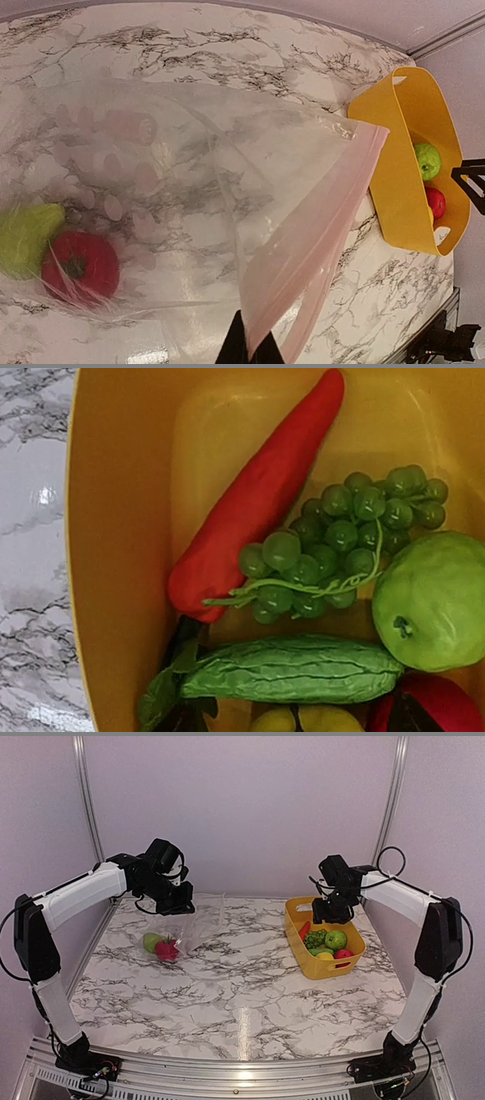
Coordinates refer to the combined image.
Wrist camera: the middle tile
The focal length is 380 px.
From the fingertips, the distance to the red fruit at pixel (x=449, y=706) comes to 0.139 metres.
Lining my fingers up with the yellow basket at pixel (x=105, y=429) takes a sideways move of 0.078 metres to the left.
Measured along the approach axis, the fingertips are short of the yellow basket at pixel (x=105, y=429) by 0.092 metres.
